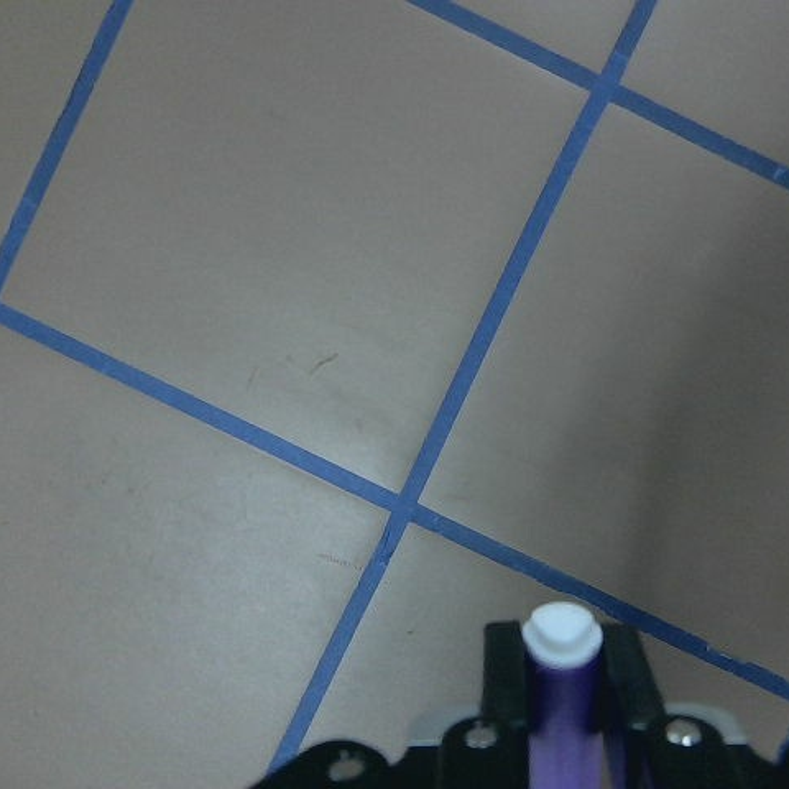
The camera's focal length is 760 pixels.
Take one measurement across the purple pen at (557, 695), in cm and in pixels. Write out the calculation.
Physical size ≈ 1.1 cm
Endpoints: (530, 695), (594, 695)
Size in the image = 594 - 530 = 64 px
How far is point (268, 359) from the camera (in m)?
0.40
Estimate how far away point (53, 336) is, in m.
0.40
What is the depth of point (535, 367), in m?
0.40
